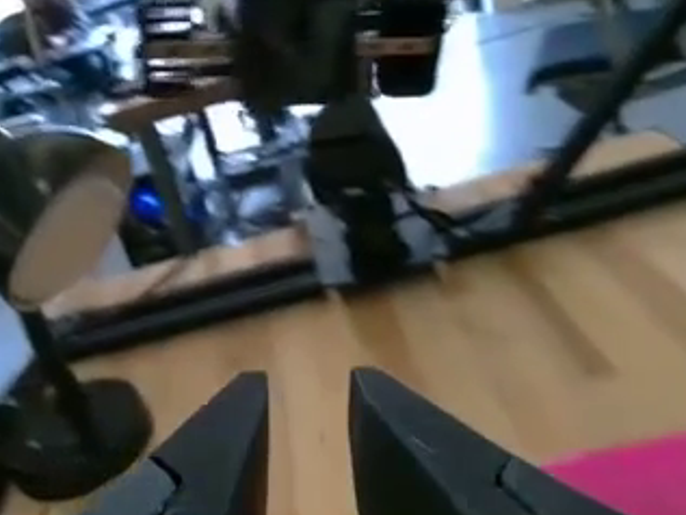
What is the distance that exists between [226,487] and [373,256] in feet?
2.145

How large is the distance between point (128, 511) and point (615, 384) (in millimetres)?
513

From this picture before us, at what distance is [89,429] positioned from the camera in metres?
0.557

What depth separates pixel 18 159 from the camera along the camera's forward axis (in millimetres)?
408

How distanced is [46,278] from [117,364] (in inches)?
11.10

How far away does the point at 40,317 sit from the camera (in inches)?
22.05

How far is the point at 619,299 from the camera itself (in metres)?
0.615

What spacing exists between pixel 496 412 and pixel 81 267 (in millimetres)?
313

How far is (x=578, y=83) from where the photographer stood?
7.485ft

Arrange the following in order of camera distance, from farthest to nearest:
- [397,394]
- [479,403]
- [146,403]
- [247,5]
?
1. [146,403]
2. [479,403]
3. [247,5]
4. [397,394]

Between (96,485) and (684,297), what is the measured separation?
0.494 meters

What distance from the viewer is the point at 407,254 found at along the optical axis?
2.354 ft

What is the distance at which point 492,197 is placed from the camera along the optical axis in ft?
2.568

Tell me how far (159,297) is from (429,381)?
1.119ft

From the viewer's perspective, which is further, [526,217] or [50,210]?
[526,217]

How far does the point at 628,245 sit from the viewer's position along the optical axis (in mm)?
686

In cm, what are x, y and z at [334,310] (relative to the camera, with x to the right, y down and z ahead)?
(-1.1, 5.3, 69.9)

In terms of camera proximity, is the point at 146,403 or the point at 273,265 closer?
the point at 146,403

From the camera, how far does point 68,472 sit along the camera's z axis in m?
0.523

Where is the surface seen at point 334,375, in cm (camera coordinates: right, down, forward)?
(-0.9, 10.1, 60.3)

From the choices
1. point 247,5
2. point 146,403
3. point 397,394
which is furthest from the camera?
point 146,403

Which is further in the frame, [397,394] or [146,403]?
[146,403]

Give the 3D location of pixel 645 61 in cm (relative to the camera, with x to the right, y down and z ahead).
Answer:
(26.6, -17.4, 67.0)
